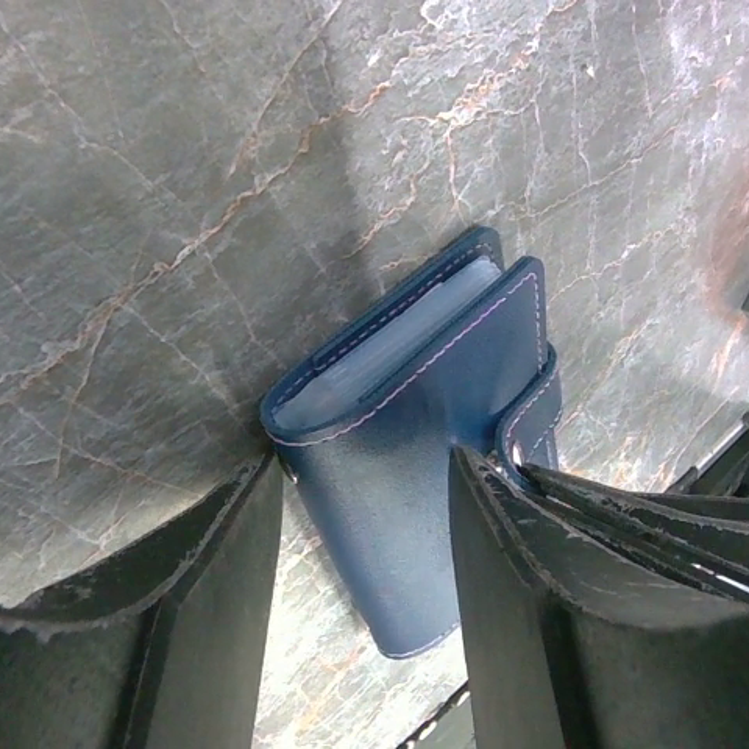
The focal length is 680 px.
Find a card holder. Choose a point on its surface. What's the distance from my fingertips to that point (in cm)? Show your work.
Where the fingertips would meet: at (360, 461), depth ≈ 14.9 cm
Card holder: at (400, 392), depth ≈ 14.2 cm
Forward = object depth - fingertip depth = 14.2 - 14.9 = -0.7 cm
Right of the fingertips ≈ 0.8 cm
Down from the fingertips ≈ -1.5 cm
Straight-line distance = sqrt(forward^2 + right^2 + down^2) = sqrt((-0.7)^2 + 0.8^2 + (-1.5)^2) = 1.8 cm
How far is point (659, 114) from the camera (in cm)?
20.0
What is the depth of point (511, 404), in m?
0.175
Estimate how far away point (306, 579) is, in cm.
17.8
